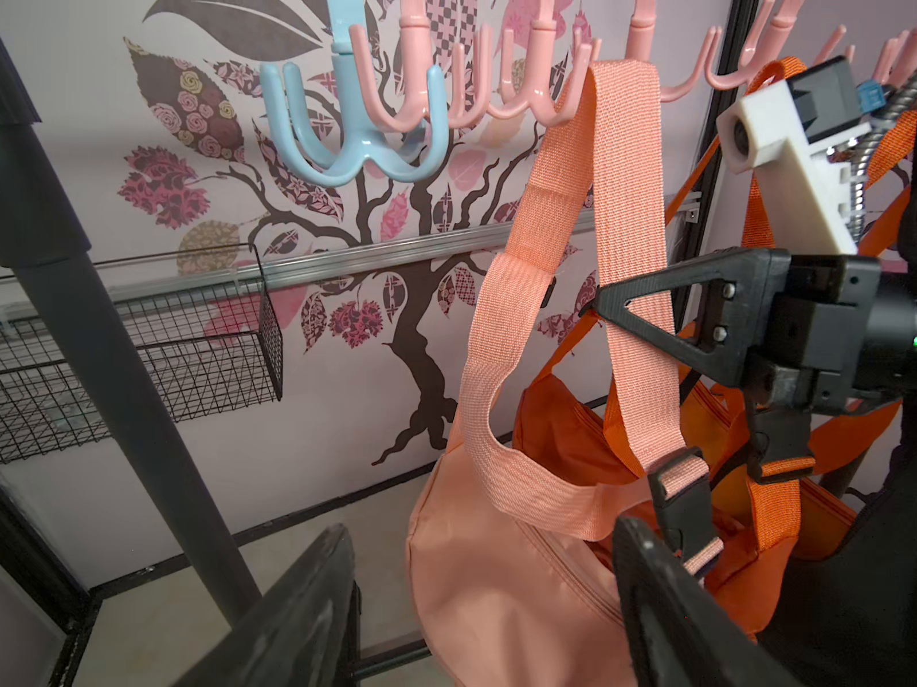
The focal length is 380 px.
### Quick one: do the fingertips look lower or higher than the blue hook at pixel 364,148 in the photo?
lower

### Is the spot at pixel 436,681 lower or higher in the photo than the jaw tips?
lower

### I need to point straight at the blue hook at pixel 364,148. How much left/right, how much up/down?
left by 46 millimeters and up by 79 millimeters

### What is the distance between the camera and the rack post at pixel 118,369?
166 millimeters

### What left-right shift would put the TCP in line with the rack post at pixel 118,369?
left by 154 millimeters

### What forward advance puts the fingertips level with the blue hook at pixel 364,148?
108 millimeters

